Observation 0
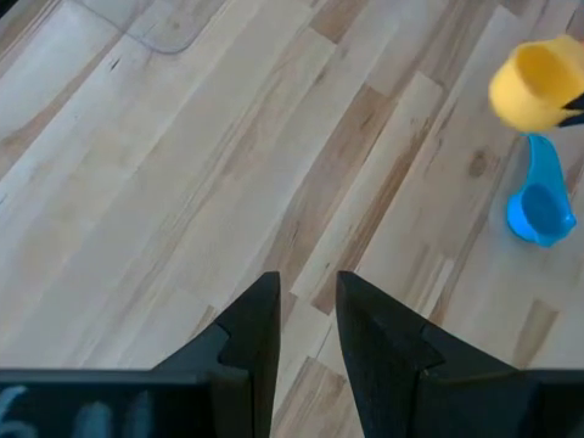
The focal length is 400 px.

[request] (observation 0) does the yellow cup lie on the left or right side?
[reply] right
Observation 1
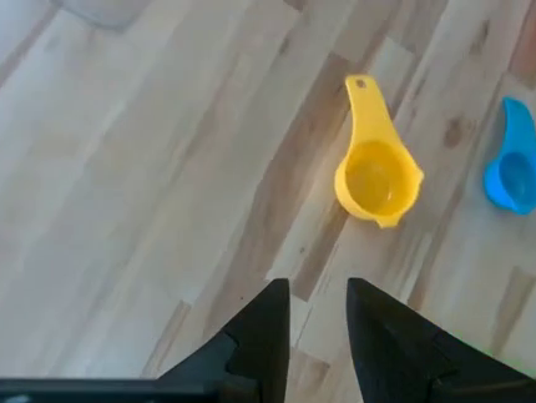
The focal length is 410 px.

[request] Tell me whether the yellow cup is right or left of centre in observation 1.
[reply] right
